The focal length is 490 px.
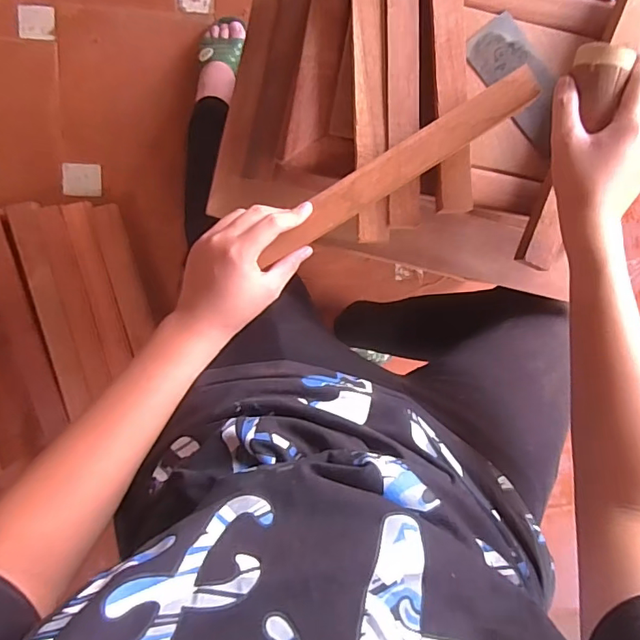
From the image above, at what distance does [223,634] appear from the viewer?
0.240 m

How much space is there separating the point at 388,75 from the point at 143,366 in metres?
0.352

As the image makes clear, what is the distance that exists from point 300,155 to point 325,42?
0.118m

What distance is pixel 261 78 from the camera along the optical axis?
1.804 feet

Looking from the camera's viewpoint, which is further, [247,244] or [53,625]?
[247,244]

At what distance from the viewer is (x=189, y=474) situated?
0.364m

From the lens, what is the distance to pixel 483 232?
0.565 metres

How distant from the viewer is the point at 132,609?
0.237 m

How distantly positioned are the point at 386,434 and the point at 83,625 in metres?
0.211

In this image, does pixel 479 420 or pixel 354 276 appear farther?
pixel 354 276

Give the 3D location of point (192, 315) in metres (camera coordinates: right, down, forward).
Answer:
(-0.106, -0.004, 0.436)

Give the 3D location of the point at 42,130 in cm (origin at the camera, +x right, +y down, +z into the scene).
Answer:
(-55.1, -38.4, 105.3)

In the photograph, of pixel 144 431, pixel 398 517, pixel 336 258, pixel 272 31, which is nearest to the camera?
pixel 398 517

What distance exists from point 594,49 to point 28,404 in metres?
1.151

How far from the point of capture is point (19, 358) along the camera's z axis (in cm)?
107.6

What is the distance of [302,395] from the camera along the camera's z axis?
0.405 metres

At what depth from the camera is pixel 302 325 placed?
496 mm

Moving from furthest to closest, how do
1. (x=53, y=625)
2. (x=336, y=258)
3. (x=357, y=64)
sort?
(x=336, y=258)
(x=357, y=64)
(x=53, y=625)

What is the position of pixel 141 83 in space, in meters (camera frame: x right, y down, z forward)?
(-0.364, -0.492, 1.060)

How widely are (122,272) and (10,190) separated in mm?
260

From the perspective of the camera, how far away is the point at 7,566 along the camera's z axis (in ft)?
1.124

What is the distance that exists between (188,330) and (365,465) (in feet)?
0.670

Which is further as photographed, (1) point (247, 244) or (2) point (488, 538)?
(1) point (247, 244)
